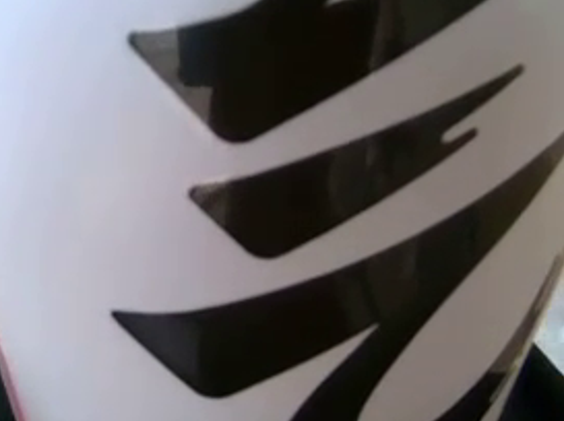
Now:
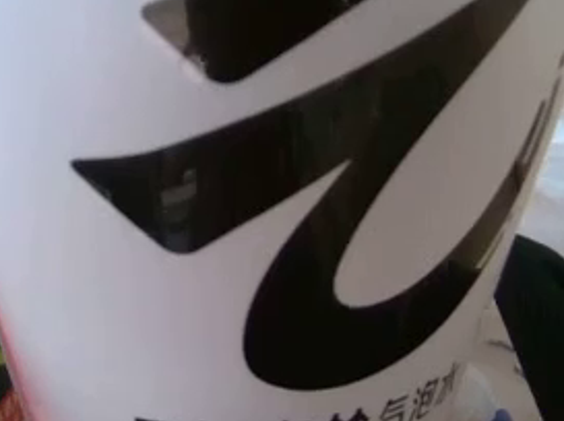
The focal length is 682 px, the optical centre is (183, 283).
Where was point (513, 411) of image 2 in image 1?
out of view
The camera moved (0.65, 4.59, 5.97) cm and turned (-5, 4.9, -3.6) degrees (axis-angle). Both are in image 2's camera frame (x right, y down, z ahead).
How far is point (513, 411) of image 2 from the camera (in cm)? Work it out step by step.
In image 1: out of view, so can't triangulate
Depth by eye ≈ 19.1 cm
